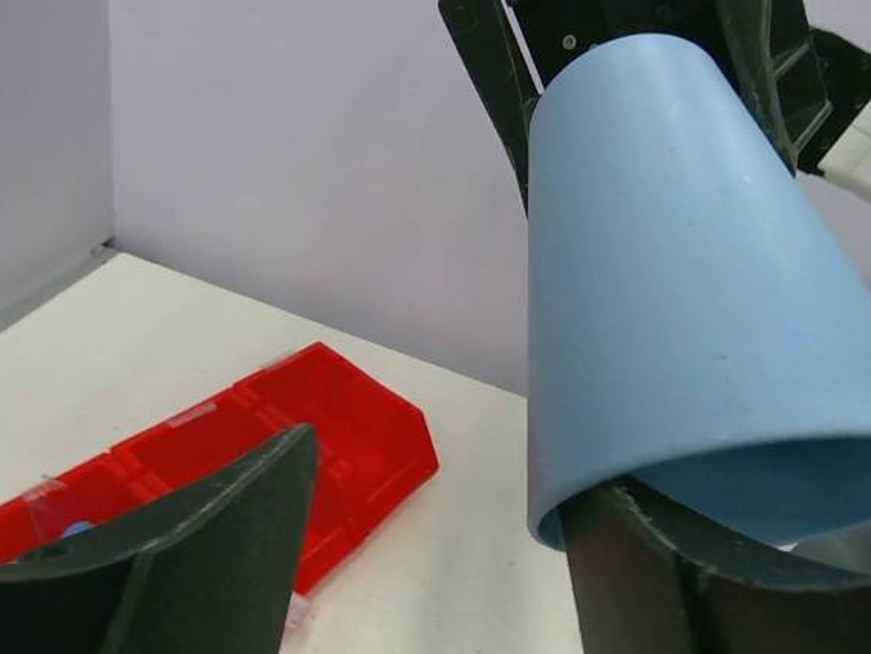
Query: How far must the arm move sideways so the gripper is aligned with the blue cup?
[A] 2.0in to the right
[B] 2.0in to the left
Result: [A]
